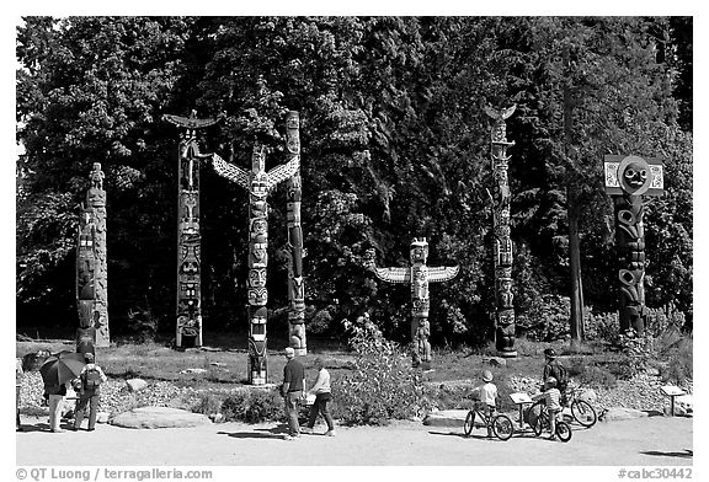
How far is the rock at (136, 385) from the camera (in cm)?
1335.9
